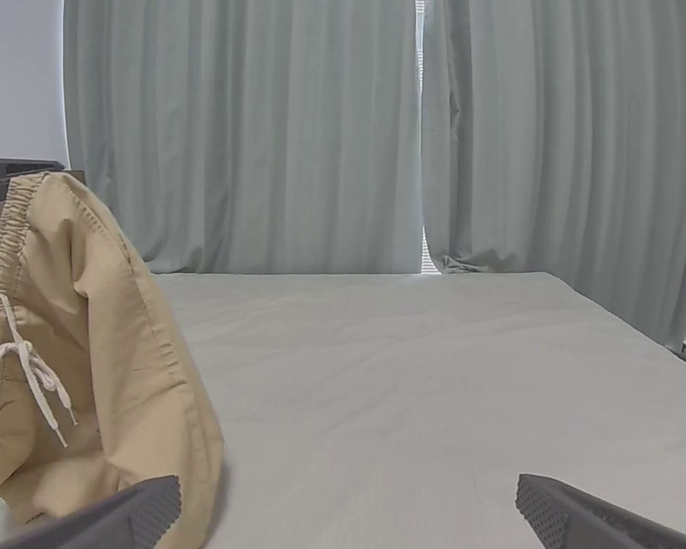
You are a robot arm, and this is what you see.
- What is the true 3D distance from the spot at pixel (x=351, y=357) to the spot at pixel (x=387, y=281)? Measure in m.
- Approximately 0.597 m.
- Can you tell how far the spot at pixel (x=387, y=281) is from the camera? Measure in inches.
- Around 52.3 in.
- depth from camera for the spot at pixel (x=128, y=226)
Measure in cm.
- About 147.1 cm from the camera.
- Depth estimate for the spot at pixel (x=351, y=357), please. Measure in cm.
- 76.9 cm from the camera.
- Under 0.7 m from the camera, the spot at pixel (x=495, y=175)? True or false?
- false
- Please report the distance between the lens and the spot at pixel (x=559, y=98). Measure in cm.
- 123.5 cm or so.
